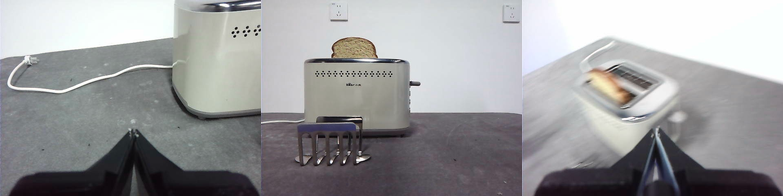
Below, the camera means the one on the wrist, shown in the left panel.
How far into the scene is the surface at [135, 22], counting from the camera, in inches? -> 28 inches
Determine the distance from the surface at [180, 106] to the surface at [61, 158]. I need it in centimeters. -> 22 centimeters
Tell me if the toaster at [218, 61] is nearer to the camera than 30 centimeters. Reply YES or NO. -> YES
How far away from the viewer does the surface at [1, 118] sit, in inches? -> 15 inches
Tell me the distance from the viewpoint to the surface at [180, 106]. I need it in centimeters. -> 36 centimeters
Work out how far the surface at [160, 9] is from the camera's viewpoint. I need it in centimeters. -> 71 centimeters
